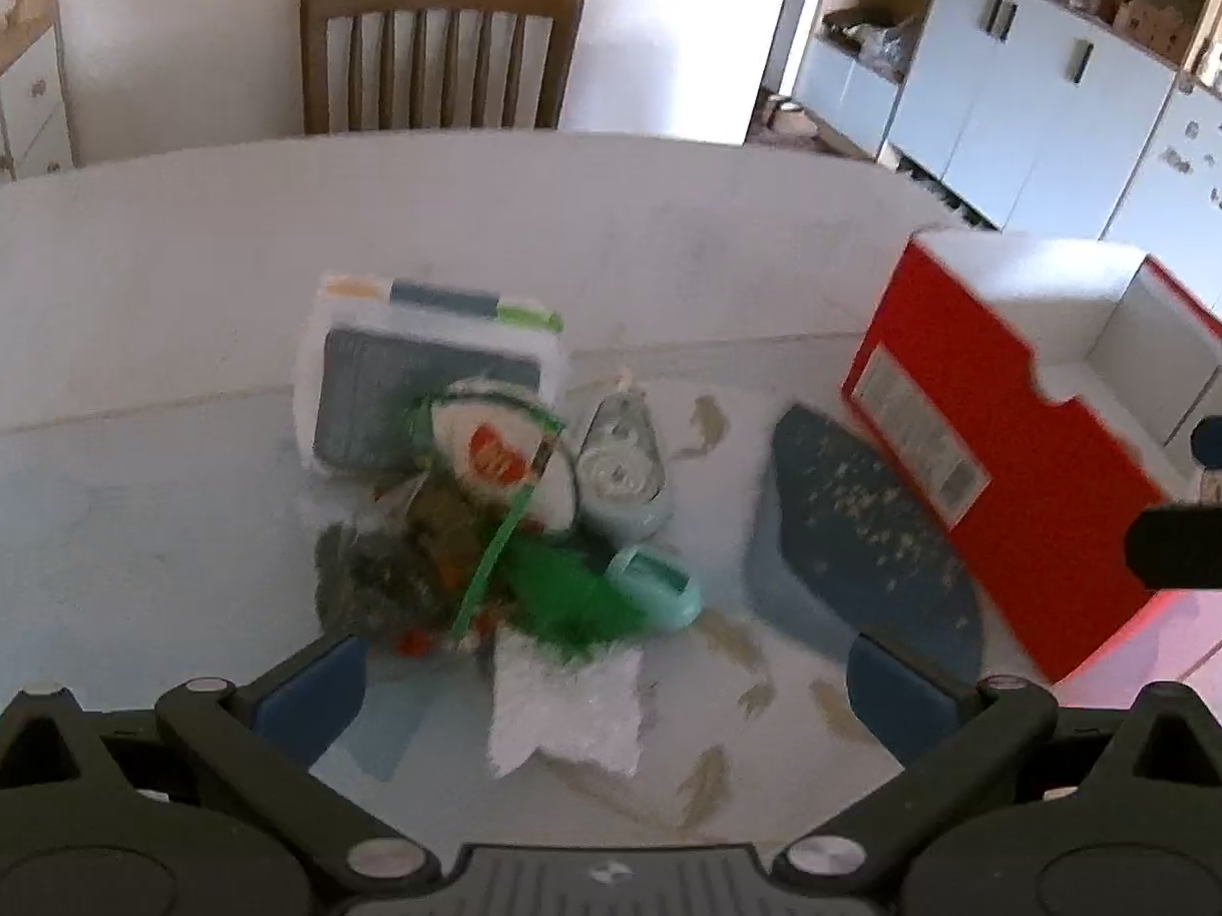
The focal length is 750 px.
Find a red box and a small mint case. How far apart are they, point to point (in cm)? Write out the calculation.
Red box: at (997, 442), depth ≈ 31.6 cm
Small mint case: at (667, 592), depth ≈ 27.8 cm
Gap across the image ≈ 16.9 cm
Depth gap = 31.6 − 27.8 = 3.8 cm
Distance = √(gap across the image² + depth gap²) = √(16.9² + 3.8²) = 17.3 cm
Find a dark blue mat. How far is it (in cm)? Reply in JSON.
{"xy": [867, 542], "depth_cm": 34.4}
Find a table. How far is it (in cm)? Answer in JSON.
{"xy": [115, 312], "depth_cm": 36.3}
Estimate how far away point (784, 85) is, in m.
2.972
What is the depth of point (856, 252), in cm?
55.8
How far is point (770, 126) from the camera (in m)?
2.825
